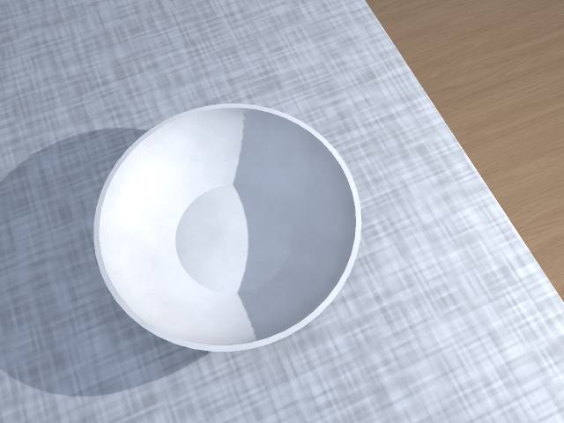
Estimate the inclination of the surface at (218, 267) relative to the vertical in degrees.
90

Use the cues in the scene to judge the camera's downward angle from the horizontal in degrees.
67

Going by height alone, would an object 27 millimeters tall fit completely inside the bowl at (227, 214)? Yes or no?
Yes

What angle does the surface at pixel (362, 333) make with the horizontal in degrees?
0

